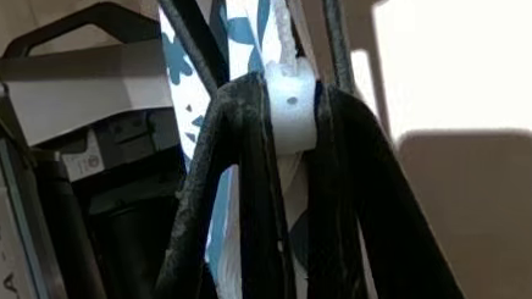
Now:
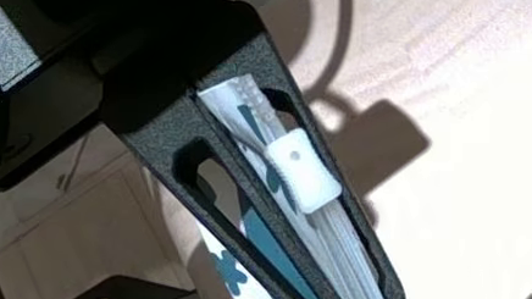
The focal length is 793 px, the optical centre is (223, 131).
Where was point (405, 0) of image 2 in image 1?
out of view
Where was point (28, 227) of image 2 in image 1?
out of view
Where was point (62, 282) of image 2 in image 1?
out of view
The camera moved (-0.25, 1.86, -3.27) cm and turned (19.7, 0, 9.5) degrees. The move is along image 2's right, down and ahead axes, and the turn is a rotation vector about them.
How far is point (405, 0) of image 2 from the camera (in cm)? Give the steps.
Same point in image 1: out of view, so can't triangulate
Depth ≈ 33.9 cm
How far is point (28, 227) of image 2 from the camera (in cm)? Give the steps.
Same point in image 1: out of view, so can't triangulate
Depth ≈ 124.5 cm
